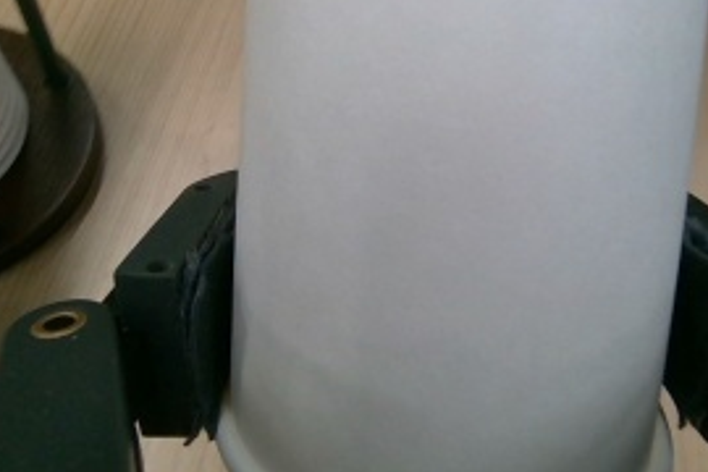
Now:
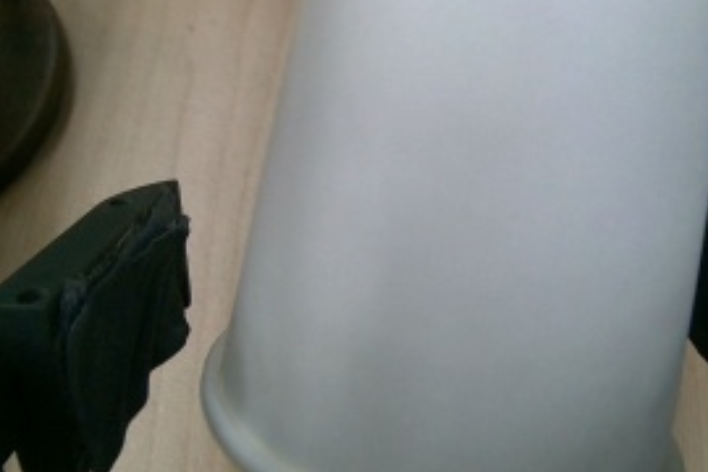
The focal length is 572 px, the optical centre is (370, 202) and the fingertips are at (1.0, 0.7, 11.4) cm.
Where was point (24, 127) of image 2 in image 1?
[57, 201]
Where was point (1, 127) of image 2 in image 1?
[36, 200]
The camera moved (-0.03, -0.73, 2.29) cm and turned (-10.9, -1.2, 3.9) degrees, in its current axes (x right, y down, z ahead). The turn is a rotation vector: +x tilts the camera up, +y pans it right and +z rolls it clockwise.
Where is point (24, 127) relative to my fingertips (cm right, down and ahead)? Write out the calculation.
In image 1: (57, 201)
Lens distortion: small
Without the rotation = (57, 201) rotated by (10.9, 1.2, -3.9) degrees = (65, 113)
Parallax in x = 65 - 24 = 41 px
Pixels from centre = 65 - 370 = -305 px
Depth = (focal length * move right - pixels from centre * move ahead) / parallax = (572 * (-0.03) - (-305) * 2.29) / 41 = (-17.16 - (-698.45)) / 41 = 681.29 / 41 = 16.6 cm
Right of the camera = (x - centre x) * depth / focal length = (24 - 370) * 16.6 / 572 = -10.0 cm
Down from the camera = (y - centre y) * depth / focal length = (127 - 202) * 16.6 / 572 = -2.2 cm
Offset = (right, down, depth) - fingertips = (-10.0, -2.2, 16.6) - (1.0, 0.7, 11.4) = (-11.0, -2.9, 5.2) cm
Between the fingers? no
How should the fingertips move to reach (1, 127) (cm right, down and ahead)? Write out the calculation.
In image 1: (36, 200)
Lens distortion: small
Without the rotation = (36, 200) rotated by (10.9, 1.2, -3.9) degrees = (44, 113)
Parallax in x = 44 - 1 = 43 px
Pixels from centre = 44 - 370 = -326 px
Depth = (focal length * move right - pixels from centre * move ahead) / parallax = (572 * (-0.03) - (-326) * 2.29) / 43 = (-17.16 - (-746.54)) / 43 = 729.38 / 43 = 17.0 cm
Right of the camera ~ -11.1 cm
Down from the camera ~ -2.3 cm
Offset = (right, down, depth) - fingertips = (-11.1, -2.3, 17.0) - (1.0, 0.7, 11.4) = (-12.1, -3.0, 5.6) cm
Between the fingers? no
